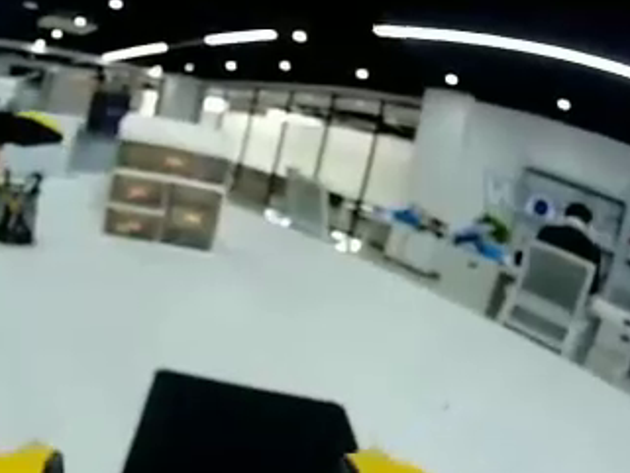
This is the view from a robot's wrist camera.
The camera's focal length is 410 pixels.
Measured in 3D, the distance from the spot at pixel 59,283 to the spot at pixel 521,311 is 2.35 m.
Measured in 3D, the distance from the spot at pixel 71,69 to the spot at pixel 530,34 is 6.08 m.
Measured in 3D, the distance from the spot at pixel 10,218 to the spot at pixel 26,220 is 0.03 m.
Of the two, the spot at pixel 521,311 and the spot at pixel 32,8, the farther is the spot at pixel 32,8.
The depth gap between the spot at pixel 26,220 and the farther spot at pixel 530,34 is 2.63 m.
